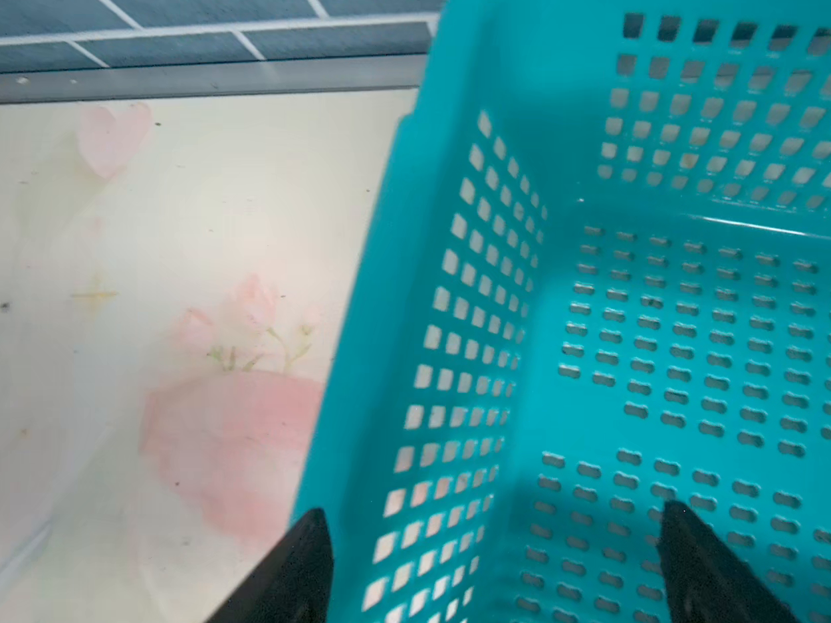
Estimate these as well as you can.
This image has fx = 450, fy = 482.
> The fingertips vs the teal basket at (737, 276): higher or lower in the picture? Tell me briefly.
The fingertips are lower in the picture.
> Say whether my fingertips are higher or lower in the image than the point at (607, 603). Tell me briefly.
The fingertips are higher in the image.
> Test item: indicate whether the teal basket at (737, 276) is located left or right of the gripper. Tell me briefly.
Right.
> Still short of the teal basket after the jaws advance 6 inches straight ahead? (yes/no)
no
